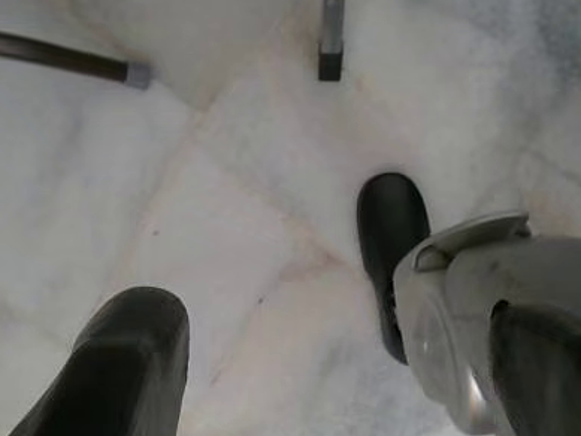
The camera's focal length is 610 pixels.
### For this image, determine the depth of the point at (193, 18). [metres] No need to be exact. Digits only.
0.62

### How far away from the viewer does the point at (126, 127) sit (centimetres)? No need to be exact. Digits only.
63

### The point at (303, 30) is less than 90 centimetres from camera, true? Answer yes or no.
yes

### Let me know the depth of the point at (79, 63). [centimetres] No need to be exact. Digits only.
57

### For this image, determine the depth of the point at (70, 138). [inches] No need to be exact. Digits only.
25

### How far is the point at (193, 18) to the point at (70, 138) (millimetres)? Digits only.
175

